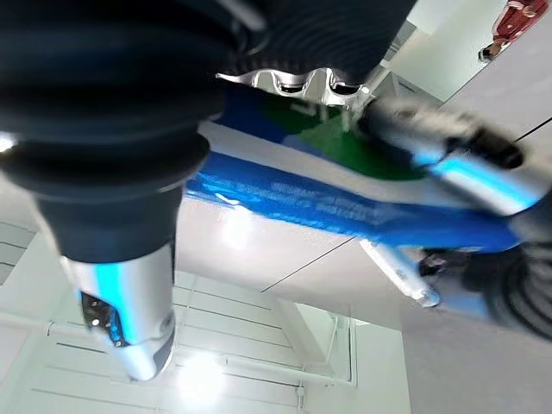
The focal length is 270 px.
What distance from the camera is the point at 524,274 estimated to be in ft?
0.446

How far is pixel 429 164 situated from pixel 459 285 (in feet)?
0.306

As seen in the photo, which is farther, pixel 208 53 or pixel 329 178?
pixel 329 178

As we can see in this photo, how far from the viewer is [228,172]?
0.103 metres

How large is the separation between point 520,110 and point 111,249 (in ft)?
2.302

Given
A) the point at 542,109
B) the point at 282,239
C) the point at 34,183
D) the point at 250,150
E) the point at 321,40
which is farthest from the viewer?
the point at 282,239

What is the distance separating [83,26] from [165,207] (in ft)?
0.132

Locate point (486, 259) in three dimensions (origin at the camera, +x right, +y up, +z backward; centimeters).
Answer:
(12.6, -2.3, -15.3)

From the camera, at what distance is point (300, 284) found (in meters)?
1.206

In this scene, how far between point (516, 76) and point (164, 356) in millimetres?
654

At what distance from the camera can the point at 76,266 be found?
0.073 m

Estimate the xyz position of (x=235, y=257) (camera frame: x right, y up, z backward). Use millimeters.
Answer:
(-101, -153, -1080)

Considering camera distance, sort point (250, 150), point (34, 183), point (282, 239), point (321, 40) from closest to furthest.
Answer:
point (34, 183) < point (321, 40) < point (250, 150) < point (282, 239)

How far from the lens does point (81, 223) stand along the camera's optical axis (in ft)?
0.218

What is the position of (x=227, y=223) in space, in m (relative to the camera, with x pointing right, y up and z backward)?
(-0.110, -0.016, -0.881)

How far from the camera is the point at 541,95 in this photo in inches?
18.59

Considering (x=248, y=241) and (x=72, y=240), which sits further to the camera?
(x=248, y=241)

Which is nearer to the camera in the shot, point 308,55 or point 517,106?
point 308,55

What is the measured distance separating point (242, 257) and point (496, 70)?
2.856 ft

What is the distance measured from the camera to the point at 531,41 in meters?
0.416

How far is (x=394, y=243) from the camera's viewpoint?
124 mm

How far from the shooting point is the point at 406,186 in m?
0.117

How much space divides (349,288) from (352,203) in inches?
44.90
